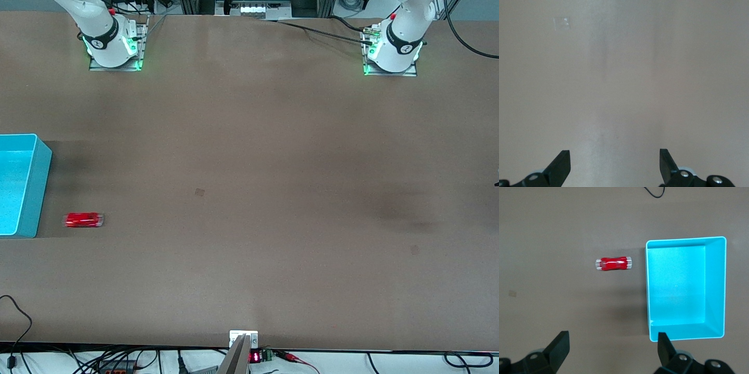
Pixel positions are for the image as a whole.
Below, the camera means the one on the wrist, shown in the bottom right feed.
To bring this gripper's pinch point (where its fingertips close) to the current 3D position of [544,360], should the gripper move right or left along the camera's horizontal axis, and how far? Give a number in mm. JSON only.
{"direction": "left", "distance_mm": 46}

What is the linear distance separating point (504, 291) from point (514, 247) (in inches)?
6.86

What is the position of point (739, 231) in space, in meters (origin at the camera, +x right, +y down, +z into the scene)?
(0.415, -0.182, 0.543)

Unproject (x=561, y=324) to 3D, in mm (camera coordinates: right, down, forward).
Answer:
(-247, 170, 584)

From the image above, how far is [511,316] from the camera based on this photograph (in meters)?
0.58

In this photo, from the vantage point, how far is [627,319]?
1.908 ft

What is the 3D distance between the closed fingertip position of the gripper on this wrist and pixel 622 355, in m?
0.50

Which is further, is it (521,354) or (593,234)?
(521,354)

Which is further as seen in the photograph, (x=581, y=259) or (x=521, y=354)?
(x=521, y=354)

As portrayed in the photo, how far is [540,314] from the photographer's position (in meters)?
0.58

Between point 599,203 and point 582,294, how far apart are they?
33.7 cm

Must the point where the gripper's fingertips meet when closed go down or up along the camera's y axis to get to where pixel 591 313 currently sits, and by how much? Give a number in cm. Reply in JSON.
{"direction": "down", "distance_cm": 6.6}

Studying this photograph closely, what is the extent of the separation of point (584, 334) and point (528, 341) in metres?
0.22

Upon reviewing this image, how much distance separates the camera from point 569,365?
60.4cm

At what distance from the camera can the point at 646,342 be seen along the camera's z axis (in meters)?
0.59

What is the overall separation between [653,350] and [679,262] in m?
0.36

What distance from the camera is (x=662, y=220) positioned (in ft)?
1.77

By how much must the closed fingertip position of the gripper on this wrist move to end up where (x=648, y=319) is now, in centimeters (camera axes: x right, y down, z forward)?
(9.4, 7.5, 36.2)

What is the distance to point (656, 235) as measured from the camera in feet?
1.79

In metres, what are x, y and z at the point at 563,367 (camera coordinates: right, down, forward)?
(-0.248, 0.350, 0.605)

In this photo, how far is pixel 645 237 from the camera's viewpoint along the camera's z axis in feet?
1.79

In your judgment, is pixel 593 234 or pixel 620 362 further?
pixel 620 362

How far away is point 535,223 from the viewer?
0.54 meters

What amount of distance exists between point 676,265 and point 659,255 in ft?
0.24

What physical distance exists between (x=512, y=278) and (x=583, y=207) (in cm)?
37.6
